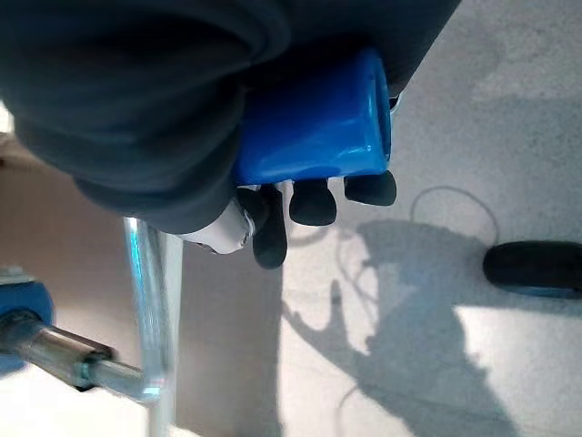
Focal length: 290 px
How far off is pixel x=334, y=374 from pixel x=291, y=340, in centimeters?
8.2 cm.
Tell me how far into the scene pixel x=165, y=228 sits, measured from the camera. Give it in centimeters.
8.4 cm.
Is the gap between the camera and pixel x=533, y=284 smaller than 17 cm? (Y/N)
N.
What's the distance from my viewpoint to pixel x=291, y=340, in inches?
17.8 in.
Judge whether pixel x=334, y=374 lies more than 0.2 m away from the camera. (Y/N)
Y.
